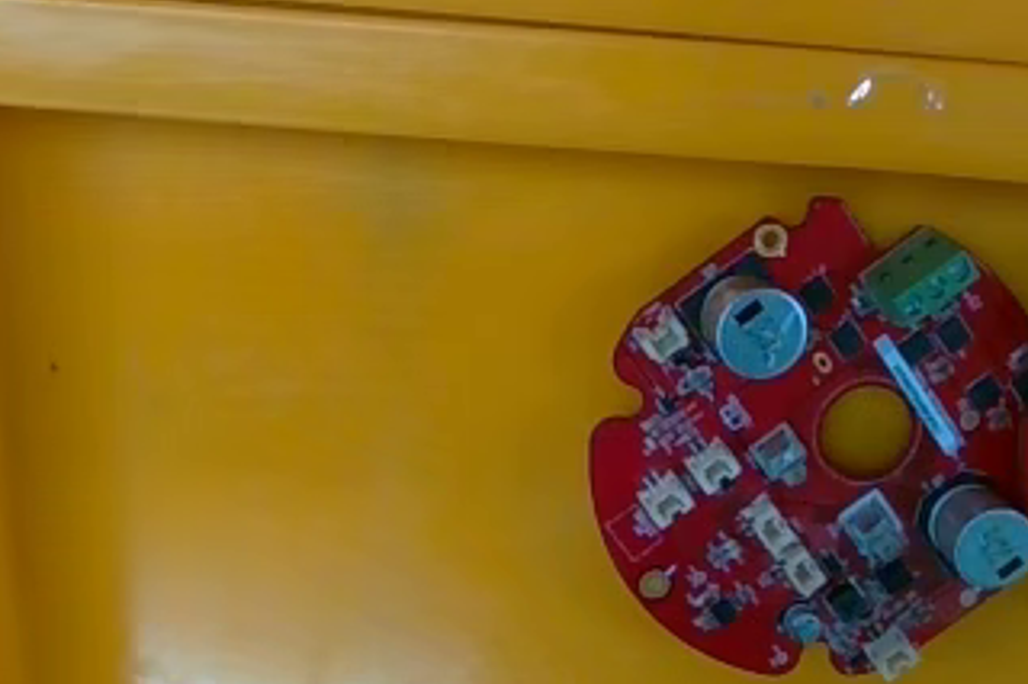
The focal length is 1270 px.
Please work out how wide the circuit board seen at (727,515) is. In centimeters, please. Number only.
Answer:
8.0
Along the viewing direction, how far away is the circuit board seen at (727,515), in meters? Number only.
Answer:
0.242
